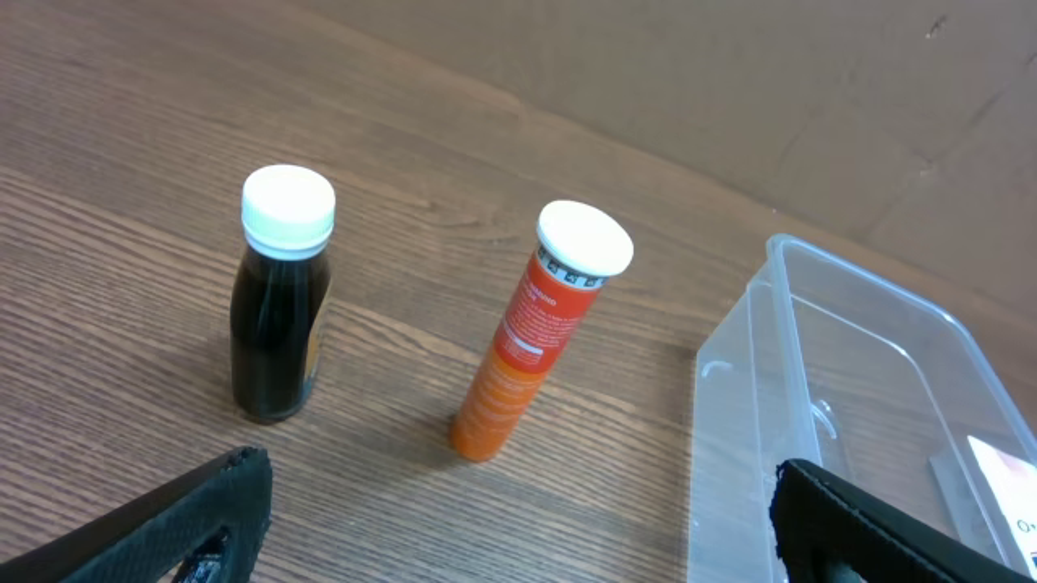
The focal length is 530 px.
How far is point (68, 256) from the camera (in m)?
0.257
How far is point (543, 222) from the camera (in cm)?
17.0
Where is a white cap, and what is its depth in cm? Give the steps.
Position in the image: (285, 193)
Edge pixels: (242, 212), (332, 212)
Span in the image = 332 − 242 = 90 px
Real span ≈ 2.8 cm
Distance = focal length × real span ÷ span in the image = 530 × 2.8 ÷ 90 = 16.5 cm
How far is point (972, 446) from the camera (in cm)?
28.1
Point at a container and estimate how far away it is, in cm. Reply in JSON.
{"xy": [848, 382], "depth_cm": 36.7}
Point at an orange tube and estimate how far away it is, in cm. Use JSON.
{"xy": [585, 251], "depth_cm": 16.5}
